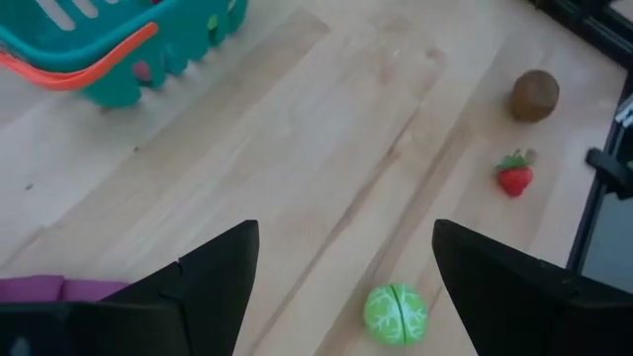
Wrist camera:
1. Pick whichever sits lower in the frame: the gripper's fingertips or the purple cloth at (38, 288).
the purple cloth at (38, 288)
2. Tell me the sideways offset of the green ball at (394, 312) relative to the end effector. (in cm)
right: 4.9 centimeters
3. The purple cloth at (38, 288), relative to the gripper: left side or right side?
left
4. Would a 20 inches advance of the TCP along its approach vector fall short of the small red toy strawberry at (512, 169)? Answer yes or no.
no
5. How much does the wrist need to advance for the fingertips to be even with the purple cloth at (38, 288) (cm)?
about 8.3 centimeters
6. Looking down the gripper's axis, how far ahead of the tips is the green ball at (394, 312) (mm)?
about 105 millimeters
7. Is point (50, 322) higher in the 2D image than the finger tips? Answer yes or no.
no
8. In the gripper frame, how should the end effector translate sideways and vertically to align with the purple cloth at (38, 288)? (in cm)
left: 20.4 centimeters / down: 8.9 centimeters
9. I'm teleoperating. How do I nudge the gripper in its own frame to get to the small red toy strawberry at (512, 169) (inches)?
right: 7.9 inches / down: 2.0 inches / forward: 9.3 inches
